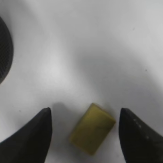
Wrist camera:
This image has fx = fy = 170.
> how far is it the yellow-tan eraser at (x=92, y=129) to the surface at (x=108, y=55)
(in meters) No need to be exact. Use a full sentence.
As the crow flies, the yellow-tan eraser at (x=92, y=129) to the surface at (x=108, y=55) is 0.06 meters.
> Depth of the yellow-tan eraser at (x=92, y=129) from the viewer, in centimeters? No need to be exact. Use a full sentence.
The distance from the camera to the yellow-tan eraser at (x=92, y=129) is 13 centimeters.
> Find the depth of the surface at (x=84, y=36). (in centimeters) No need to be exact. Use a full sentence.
From the viewpoint of this photo, the surface at (x=84, y=36) is 14 centimeters away.
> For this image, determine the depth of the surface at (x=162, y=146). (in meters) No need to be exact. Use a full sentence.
The estimated depth of the surface at (x=162, y=146) from the camera is 0.07 meters.
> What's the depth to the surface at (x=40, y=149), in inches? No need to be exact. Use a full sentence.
The distance between the lens and the surface at (x=40, y=149) is 4 inches.
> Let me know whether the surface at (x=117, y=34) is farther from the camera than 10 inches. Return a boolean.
False
